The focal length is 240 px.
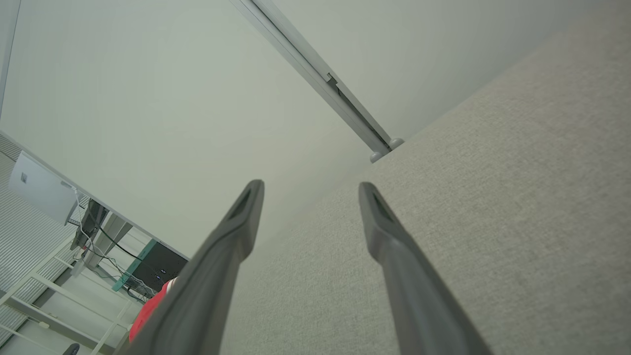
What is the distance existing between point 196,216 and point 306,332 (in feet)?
2.742

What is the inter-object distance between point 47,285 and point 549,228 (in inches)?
133.16

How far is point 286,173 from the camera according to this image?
2.575 ft

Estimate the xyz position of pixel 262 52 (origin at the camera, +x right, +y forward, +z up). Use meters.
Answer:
(-0.128, 0.599, 0.305)

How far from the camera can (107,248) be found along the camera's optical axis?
133.2 cm

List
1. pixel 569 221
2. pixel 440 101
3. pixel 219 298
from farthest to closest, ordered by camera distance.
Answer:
pixel 440 101 > pixel 569 221 > pixel 219 298

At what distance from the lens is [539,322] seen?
13.0 centimetres

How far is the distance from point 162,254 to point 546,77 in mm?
2419

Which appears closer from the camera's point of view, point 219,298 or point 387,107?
point 219,298

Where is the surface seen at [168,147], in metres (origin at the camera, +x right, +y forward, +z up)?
(-0.481, 0.791, 0.088)

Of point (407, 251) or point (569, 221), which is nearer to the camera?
point (407, 251)

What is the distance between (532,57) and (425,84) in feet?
0.963

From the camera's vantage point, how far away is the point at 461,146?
278mm

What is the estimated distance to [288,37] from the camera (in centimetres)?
57.5

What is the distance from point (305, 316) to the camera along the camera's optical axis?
268mm

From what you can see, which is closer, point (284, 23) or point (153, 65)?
point (284, 23)

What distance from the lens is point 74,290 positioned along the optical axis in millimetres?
2215

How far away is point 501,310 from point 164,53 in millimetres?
817

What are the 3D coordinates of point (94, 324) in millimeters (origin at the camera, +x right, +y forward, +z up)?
(-2128, 2204, -1468)

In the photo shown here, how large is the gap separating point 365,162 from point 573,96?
0.522m

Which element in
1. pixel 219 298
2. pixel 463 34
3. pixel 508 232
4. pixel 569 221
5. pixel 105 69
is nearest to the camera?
pixel 219 298

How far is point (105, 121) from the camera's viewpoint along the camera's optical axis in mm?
771

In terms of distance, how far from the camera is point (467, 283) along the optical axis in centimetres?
17.2
